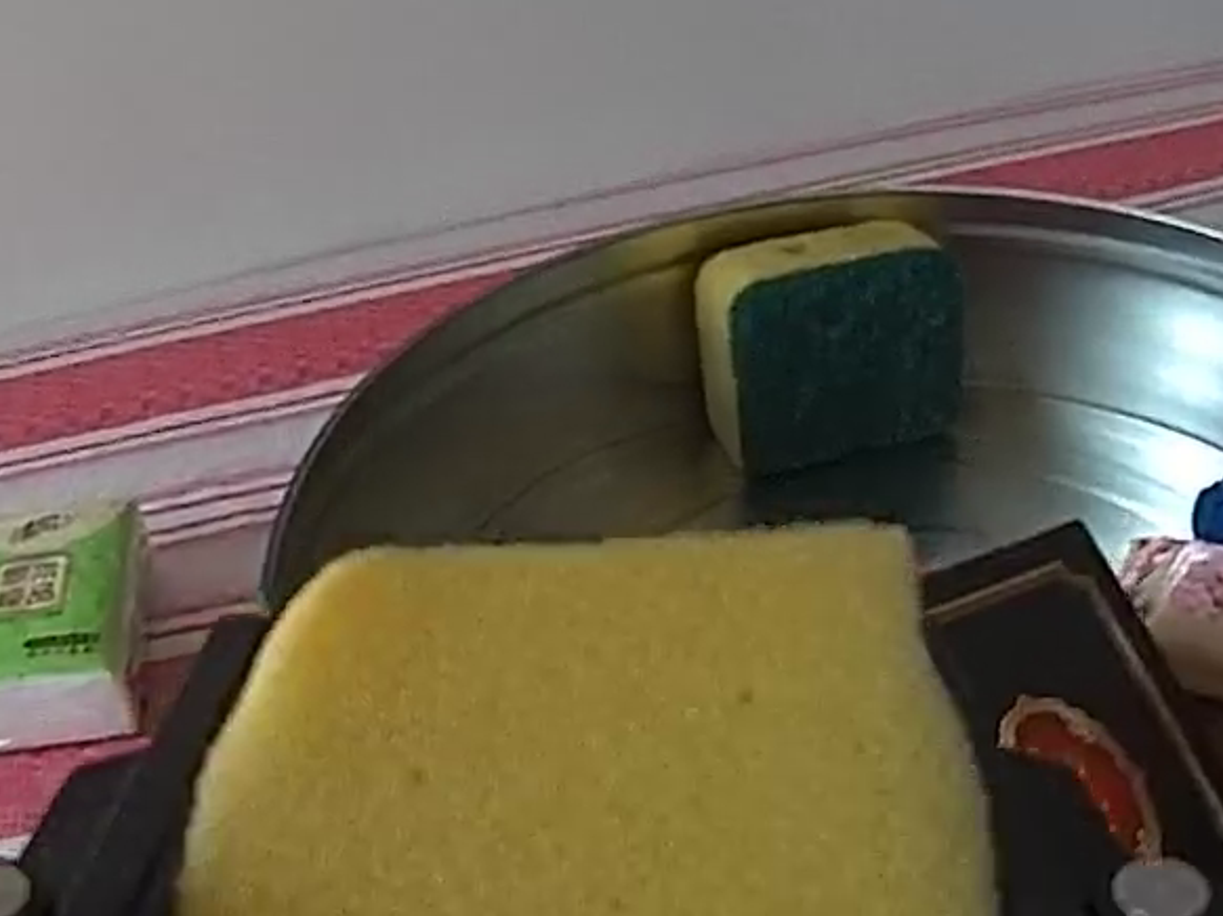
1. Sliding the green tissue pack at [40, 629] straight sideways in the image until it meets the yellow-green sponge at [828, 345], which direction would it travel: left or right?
right
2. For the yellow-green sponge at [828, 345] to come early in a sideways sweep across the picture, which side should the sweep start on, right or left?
right
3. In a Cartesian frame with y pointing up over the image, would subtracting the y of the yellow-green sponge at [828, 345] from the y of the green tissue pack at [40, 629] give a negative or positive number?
negative
